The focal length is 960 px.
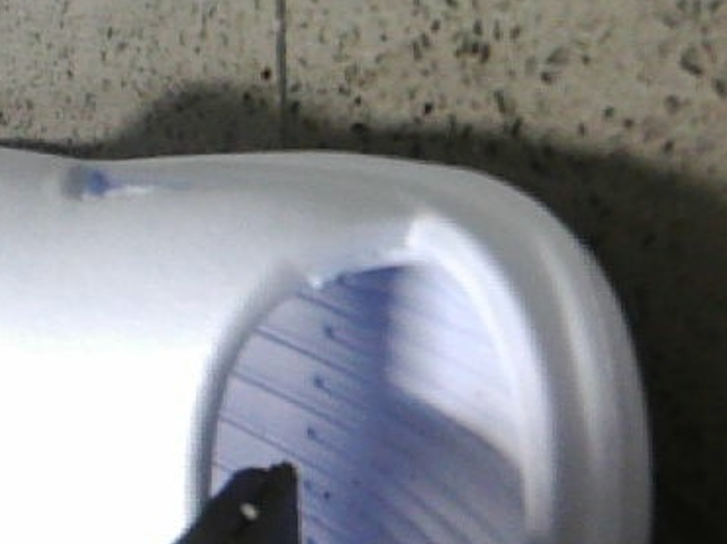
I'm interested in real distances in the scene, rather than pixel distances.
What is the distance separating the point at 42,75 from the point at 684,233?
170 millimetres

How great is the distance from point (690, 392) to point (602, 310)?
2.0 centimetres

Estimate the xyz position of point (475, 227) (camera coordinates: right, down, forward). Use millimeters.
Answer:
(14, -5, 117)

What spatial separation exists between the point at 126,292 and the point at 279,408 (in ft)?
0.09

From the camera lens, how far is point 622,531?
0.304 ft

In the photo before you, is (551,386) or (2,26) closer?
(551,386)

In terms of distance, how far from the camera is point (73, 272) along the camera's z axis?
0.14m

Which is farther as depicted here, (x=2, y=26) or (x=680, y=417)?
(x=2, y=26)

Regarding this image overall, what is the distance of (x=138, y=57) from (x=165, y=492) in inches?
4.27

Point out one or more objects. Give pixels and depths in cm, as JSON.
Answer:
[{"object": "strap", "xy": [16, 376], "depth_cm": 14.5}]

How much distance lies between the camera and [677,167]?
0.388 ft

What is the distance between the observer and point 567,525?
9.8 cm

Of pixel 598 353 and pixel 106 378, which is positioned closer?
pixel 598 353

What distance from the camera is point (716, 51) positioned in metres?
0.11

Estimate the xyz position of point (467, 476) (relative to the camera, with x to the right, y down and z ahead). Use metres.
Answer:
(0.013, 0.026, 0.123)

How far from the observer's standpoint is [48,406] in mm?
142

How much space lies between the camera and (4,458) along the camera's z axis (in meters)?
0.15

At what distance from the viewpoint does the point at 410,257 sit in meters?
0.12
